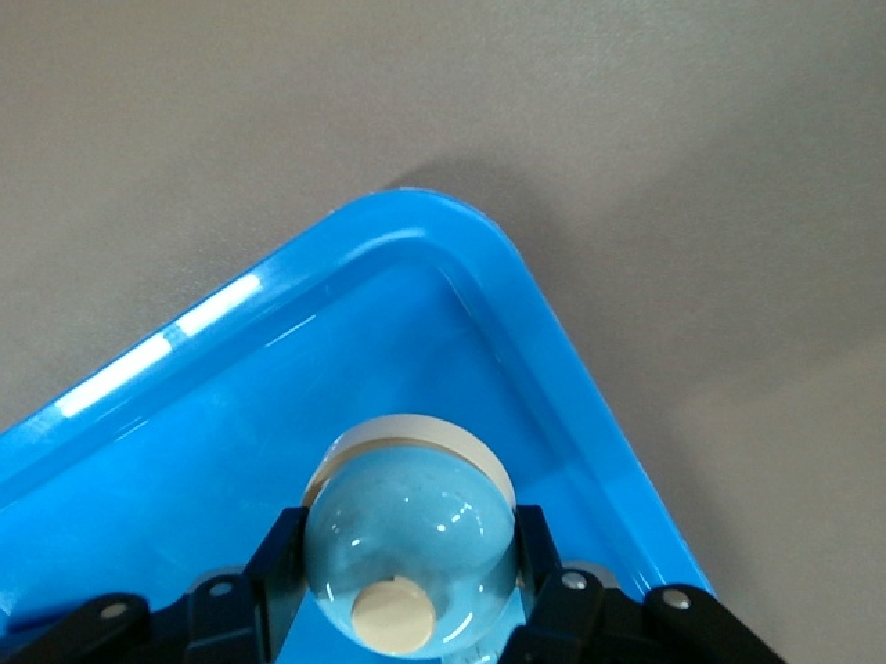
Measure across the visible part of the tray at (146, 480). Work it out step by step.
Real span ≈ 18.4 cm
Edge pixels: (18, 423), (596, 389)
Span in pixels = √((596 − 18)² + (423 − 389)²) = 579 px
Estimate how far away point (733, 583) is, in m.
0.22
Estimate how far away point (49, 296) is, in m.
0.20
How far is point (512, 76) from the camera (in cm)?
16.7
